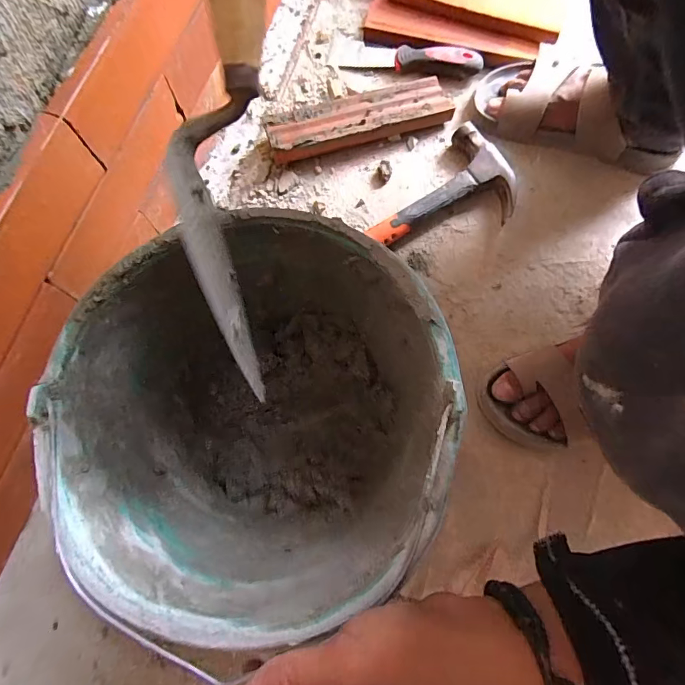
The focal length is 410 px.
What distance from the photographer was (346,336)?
37.3 centimetres

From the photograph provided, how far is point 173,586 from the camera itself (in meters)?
0.256

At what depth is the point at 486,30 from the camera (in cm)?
52.5

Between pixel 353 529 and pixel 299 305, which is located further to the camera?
pixel 299 305

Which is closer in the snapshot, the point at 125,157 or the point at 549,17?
the point at 125,157

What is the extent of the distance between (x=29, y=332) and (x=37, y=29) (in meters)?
0.228

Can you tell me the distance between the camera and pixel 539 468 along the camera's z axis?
42.0cm

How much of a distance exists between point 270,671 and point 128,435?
20.3 centimetres

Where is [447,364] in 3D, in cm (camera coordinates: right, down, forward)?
(6.8, 1.4, 26.5)

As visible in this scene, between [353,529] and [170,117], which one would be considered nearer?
[353,529]

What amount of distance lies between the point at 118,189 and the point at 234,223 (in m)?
0.187

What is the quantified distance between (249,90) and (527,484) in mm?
420

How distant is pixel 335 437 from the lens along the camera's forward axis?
0.393 meters

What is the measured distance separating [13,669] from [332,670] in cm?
39.5

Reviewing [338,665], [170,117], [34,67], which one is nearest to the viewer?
[338,665]

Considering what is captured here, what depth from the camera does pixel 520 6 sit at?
55.3 centimetres

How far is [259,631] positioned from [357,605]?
0.056 metres

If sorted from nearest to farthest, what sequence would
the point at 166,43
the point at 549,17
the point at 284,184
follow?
the point at 166,43 < the point at 284,184 < the point at 549,17

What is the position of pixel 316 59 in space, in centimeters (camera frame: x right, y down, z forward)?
(-3.5, -37.8, 55.0)

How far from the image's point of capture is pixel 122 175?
396mm

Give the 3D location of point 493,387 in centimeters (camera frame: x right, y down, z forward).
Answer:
(15.6, 4.7, 42.5)

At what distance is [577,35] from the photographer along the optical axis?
55.9cm

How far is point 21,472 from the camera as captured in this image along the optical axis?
0.389m
